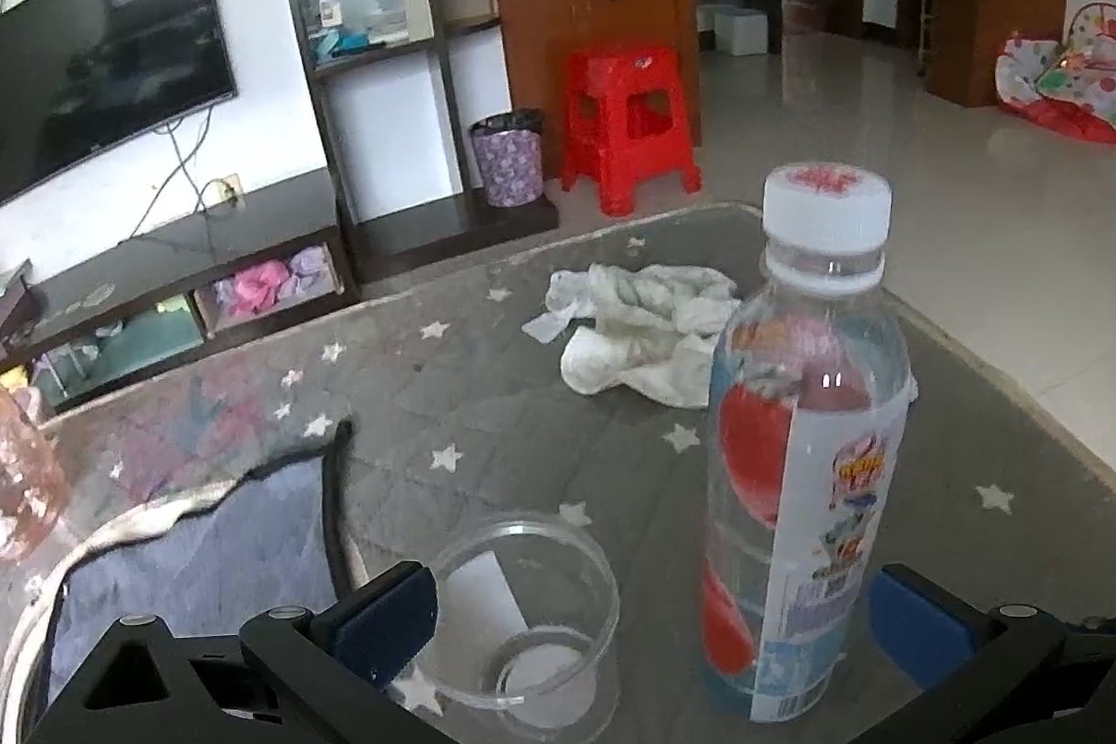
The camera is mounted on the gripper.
Q: By the rule that equal-sized things look smaller with distance, which of two equal-sized objects at these positions would seem largest, the bottle @ (x=811, y=371) or the white rag?
A: the bottle
Q: In a 1x2 grid whose cells are indexed by increasing x, which cell contains the grey cloth @ (x=242, y=558), column 0 or column 1?
A: column 0
Q: If an ultrasonic sensor beside the lens pinged both, which echo would return last: the bottle @ (x=811, y=371) or the white rag?
A: the white rag
